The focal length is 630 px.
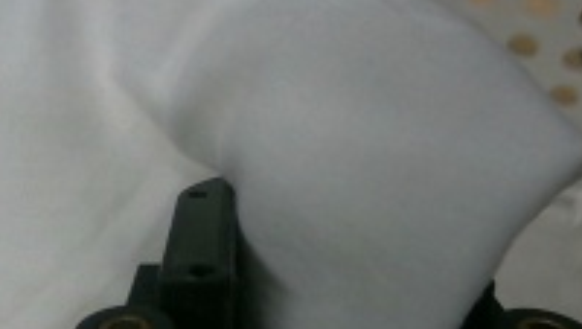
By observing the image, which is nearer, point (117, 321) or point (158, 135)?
point (117, 321)

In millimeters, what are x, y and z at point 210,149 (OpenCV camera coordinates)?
(-13, -2, 99)

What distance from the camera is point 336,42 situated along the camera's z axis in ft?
0.272

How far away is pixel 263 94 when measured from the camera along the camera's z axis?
0.292 feet

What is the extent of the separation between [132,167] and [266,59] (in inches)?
1.41

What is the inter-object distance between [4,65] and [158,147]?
0.128 ft

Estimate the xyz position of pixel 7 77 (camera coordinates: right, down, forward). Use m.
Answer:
(-0.056, -0.017, 0.121)

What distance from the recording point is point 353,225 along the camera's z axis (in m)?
0.079

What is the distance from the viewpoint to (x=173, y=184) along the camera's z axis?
108mm

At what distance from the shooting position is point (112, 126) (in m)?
0.112

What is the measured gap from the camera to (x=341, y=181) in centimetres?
8.0

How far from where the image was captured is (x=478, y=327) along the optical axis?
0.253ft

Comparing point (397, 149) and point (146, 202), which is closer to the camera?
point (397, 149)

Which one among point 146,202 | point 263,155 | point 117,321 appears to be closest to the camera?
point 117,321

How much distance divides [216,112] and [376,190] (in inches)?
1.20

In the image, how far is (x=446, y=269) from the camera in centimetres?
7.4

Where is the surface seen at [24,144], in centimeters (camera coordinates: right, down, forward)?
(-5.0, -0.4, 11.5)

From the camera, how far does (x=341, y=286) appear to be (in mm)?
79

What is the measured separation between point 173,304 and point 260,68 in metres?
0.036

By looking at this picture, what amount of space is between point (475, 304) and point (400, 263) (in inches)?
0.45

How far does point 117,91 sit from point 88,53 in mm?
10

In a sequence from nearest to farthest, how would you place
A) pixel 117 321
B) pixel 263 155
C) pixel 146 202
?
pixel 117 321
pixel 263 155
pixel 146 202
